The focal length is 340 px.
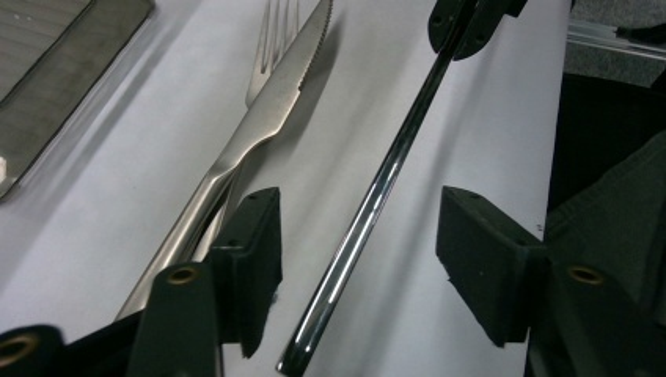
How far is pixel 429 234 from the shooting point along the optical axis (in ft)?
0.505

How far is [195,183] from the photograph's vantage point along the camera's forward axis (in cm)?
16.8

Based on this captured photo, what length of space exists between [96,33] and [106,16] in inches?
0.44

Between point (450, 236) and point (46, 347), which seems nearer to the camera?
point (46, 347)

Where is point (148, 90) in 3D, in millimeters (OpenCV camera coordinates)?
(-103, -55, 191)

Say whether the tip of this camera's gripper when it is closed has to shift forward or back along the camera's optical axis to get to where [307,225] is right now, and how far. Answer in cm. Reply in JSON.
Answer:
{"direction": "forward", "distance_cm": 4.5}

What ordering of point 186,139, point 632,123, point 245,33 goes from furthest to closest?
point 632,123
point 245,33
point 186,139

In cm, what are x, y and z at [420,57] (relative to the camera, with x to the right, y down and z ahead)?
(5.1, -7.5, 19.4)

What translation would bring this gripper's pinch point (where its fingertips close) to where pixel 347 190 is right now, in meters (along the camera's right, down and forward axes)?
(-0.003, -0.005, 0.051)

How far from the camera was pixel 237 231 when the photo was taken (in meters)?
0.076

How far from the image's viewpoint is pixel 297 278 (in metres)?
0.148

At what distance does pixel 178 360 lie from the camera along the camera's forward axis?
0.046 m

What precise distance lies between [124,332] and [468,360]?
0.409 ft

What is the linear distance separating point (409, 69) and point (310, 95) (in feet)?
0.189

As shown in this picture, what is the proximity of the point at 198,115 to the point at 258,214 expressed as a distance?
4.80 inches

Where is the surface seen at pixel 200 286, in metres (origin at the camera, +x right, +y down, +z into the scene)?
(-0.024, 0.018, 0.062)

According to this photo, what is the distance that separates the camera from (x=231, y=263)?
67 mm

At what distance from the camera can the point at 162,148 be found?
176 millimetres

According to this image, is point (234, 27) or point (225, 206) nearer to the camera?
point (225, 206)

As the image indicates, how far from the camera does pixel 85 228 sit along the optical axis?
16.0 centimetres

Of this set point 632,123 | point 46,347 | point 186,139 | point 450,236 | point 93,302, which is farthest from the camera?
point 632,123

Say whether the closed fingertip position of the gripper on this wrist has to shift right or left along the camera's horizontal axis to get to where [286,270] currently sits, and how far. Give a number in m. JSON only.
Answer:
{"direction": "left", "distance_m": 0.030}

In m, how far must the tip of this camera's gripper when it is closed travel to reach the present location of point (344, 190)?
0.051

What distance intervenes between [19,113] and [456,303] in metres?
0.216

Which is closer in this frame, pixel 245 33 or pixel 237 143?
pixel 237 143

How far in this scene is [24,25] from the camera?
210 mm

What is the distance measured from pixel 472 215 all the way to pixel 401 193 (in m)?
0.078
